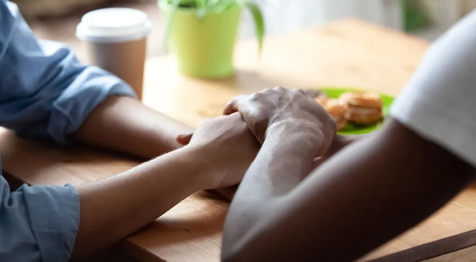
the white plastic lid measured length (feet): 0.3
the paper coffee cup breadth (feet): 0.3
